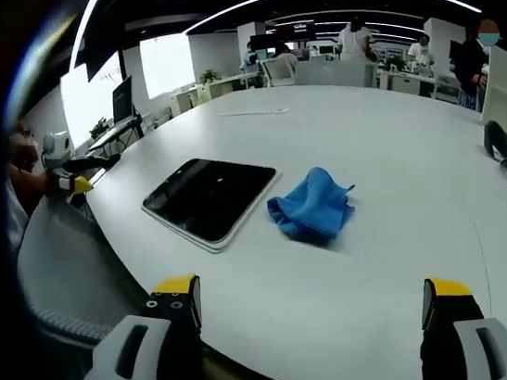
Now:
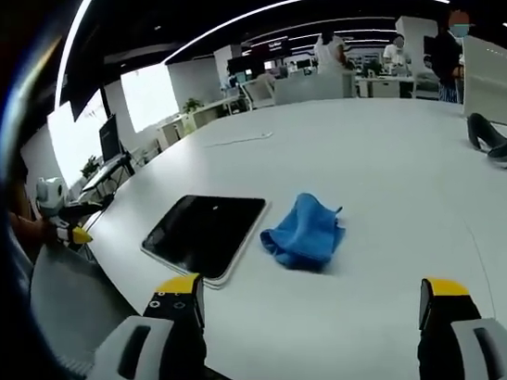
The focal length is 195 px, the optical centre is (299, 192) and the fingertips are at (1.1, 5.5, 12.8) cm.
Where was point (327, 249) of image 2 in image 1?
[335, 225]
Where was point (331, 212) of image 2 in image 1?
[342, 189]
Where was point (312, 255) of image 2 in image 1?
[319, 228]
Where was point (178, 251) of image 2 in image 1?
[179, 212]
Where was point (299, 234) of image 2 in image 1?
[307, 205]
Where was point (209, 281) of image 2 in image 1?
[208, 244]
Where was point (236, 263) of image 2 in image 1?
[239, 228]
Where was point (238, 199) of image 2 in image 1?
[248, 166]
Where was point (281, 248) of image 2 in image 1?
[287, 218]
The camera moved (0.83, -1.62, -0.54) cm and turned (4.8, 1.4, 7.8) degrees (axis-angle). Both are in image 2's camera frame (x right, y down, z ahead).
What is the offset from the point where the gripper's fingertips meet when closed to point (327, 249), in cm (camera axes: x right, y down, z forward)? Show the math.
In image 1: (335, 225)
Lens distortion: too large to triangulate
Estimated depth ≈ 19.7 cm
Right of the camera ≈ 2.9 cm
Down from the camera ≈ 6.0 cm
Offset = (right, down, depth) − fingertips = (2.9, 6.0, 19.7) − (1.1, 5.5, 12.8) = (1.8, 0.5, 6.9) cm
Between the fingers? no
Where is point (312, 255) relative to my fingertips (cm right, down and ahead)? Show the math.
In image 1: (319, 228)
Lens distortion: too large to triangulate
Estimated depth ≈ 19.1 cm
Right of the camera ≈ 1.3 cm
Down from the camera ≈ 6.4 cm
Offset = (right, down, depth) − fingertips = (1.3, 6.4, 19.1) − (1.1, 5.5, 12.8) = (0.2, 0.9, 6.3) cm
Between the fingers? no
